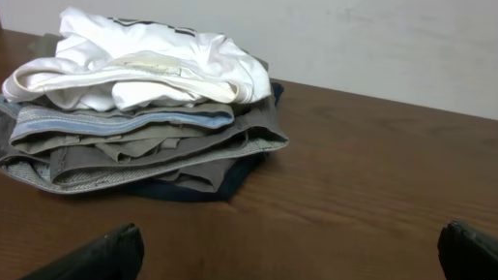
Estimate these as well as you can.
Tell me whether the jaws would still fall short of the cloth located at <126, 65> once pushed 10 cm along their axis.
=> Yes
